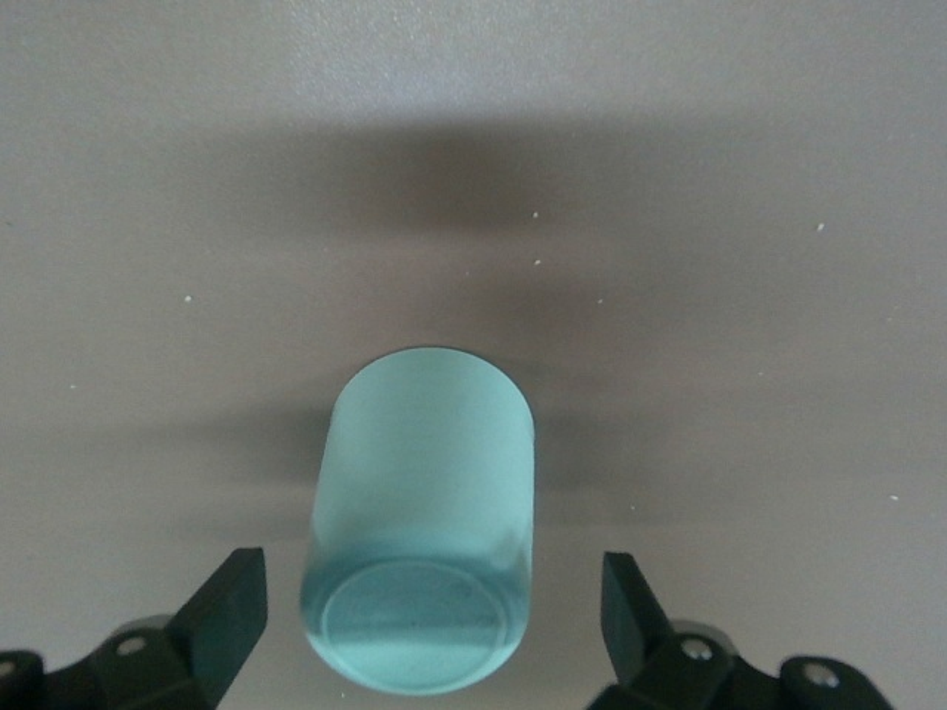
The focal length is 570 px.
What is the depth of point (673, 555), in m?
0.23
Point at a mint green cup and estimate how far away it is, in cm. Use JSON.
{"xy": [419, 565], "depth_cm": 12.7}
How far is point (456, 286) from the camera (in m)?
0.19
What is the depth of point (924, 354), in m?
0.20
